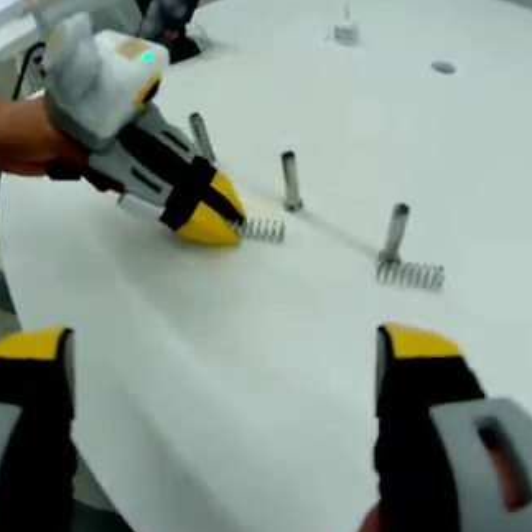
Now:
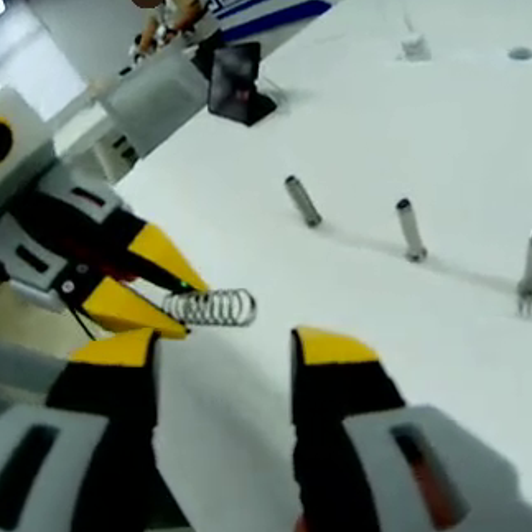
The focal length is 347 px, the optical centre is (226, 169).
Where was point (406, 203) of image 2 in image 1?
[290, 155]
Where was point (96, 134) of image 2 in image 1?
[21, 45]
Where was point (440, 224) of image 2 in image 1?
[321, 185]
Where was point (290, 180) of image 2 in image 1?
[194, 116]
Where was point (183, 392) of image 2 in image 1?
[65, 295]
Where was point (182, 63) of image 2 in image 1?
out of view
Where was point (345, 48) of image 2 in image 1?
[280, 16]
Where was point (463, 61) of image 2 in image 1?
[387, 57]
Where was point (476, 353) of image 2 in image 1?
[333, 301]
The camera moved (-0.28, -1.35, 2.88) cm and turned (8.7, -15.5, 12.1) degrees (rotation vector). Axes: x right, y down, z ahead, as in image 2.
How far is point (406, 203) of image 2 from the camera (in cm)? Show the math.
Match in image 1: (290, 155)
Lens distortion: too large to triangulate
Estimated depth: about 20.6 cm
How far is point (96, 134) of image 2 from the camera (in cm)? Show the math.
Match in image 1: (21, 45)
Lens distortion: too large to triangulate
Estimated depth: about 195.6 cm
